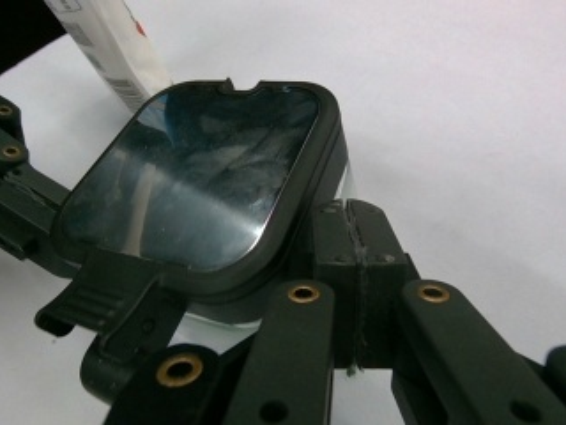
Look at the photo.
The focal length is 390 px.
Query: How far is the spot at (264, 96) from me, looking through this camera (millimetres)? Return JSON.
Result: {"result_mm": 128}
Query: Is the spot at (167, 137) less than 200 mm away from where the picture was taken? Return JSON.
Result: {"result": true}
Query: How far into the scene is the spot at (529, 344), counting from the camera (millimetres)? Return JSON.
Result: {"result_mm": 134}
